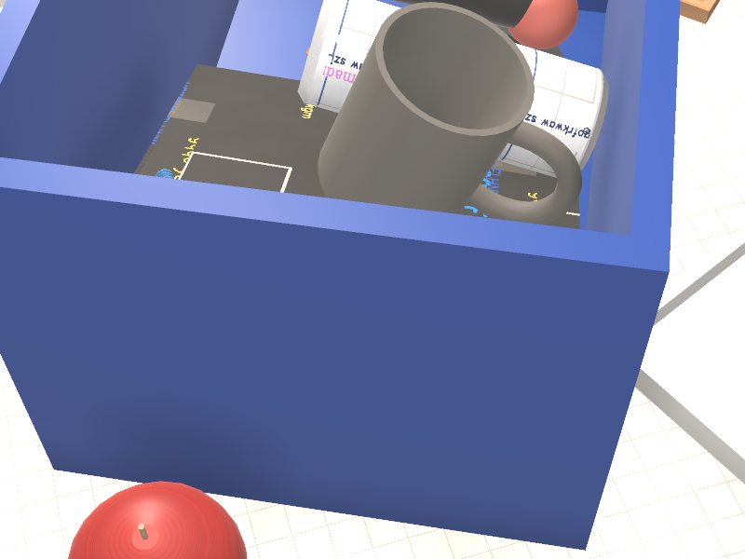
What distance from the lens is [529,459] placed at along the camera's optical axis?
53.0 cm

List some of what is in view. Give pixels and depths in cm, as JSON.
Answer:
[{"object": "mug", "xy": [453, 90], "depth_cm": 53.4}]

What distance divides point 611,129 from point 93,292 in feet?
0.85

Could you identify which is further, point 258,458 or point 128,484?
point 128,484

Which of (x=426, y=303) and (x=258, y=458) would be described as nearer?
(x=426, y=303)

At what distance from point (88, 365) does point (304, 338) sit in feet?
0.34

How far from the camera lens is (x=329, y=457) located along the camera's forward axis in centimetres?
56.0

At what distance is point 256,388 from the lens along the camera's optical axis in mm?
521

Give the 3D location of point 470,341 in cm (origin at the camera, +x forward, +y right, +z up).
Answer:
(46.6, 3.6, -2.3)

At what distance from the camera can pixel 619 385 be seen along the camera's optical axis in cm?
47.3

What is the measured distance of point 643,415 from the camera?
2.077ft

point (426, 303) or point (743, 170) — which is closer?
point (426, 303)

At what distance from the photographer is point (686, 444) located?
2.045 feet

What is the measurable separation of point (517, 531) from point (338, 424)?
113mm

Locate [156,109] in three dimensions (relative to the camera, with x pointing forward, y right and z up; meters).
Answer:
(0.666, -0.114, 0.090)

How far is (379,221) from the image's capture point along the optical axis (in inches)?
16.82

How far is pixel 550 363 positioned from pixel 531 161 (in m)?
0.13

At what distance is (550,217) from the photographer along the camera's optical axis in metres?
0.52
